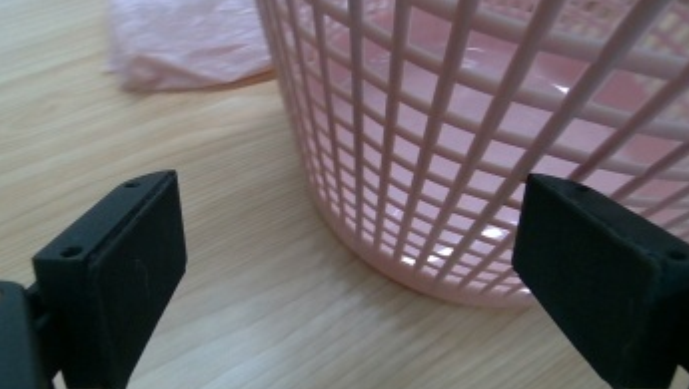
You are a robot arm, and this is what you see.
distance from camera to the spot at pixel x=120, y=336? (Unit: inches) That's 2.9 in.
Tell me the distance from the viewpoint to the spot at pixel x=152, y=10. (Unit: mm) I'd estimate 317 mm.
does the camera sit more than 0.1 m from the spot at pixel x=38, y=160 Yes
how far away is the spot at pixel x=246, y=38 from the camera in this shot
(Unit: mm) The depth is 303 mm.
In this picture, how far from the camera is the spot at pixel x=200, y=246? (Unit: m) 0.215 m or so.
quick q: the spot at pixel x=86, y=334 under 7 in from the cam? Yes
